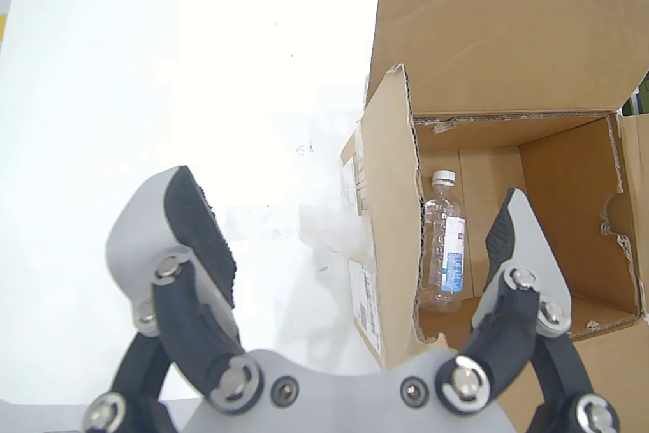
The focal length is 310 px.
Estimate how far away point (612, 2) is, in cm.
25.1
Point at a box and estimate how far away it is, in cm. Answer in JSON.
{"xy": [498, 81], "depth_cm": 28.6}
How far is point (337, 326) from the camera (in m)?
0.407
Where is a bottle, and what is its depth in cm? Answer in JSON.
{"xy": [444, 224], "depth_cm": 39.2}
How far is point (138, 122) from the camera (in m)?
0.390
